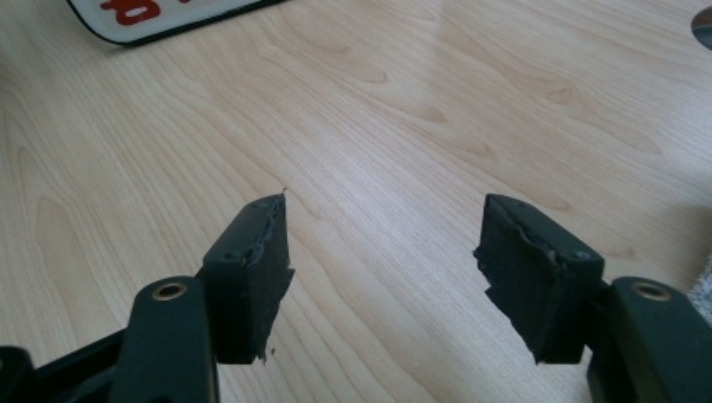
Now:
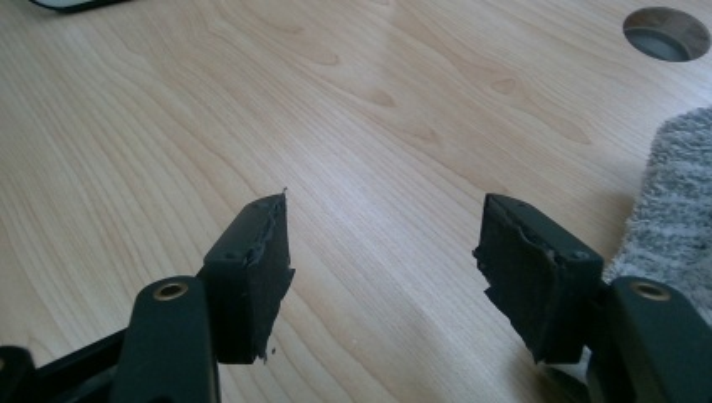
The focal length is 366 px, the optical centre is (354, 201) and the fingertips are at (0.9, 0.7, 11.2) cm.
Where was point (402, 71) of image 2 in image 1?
[451, 86]
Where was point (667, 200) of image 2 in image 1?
out of view
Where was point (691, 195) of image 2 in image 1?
out of view
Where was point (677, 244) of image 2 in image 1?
out of view
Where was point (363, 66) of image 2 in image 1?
[412, 82]
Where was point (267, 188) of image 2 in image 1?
[320, 206]
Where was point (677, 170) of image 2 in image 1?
out of view
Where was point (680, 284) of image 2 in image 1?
out of view
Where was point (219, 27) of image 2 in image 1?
[268, 51]
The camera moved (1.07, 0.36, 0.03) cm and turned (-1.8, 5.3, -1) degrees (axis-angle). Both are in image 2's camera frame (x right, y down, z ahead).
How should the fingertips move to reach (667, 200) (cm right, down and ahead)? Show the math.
In image 1: out of view, so can't triangulate
Depth ≈ 14.7 cm
Right of the camera = (x - centre x) · depth / focal length = (667 - 354) · 14.7 / 366 = 12.6 cm
Down from the camera = (y - centre y) · depth / focal length = (200 - 201) · 14.7 / 366 = 0.0 cm
From the fingertips = (right, down, depth) - fingertips = (12.6, 0.0, 14.7) - (0.9, 0.7, 11.2) = (11.7, -0.7, 3.5) cm
Would the fingertips close on that exact spot? no
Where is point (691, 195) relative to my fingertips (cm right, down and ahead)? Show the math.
In image 1: out of view, so can't triangulate
Depth ≈ 14.3 cm
Right of the camera = (x - centre x) · depth / focal length = (691 - 354) · 14.3 / 366 = 13.2 cm
Down from the camera = (y - centre y) · depth / focal length = (195 - 201) · 14.3 / 366 = -0.2 cm
From the fingertips = (right, down, depth) - fingertips = (13.2, -0.2, 14.3) - (0.9, 0.7, 11.2) = (12.3, -0.9, 3.1) cm
Would the fingertips close on that exact spot? no
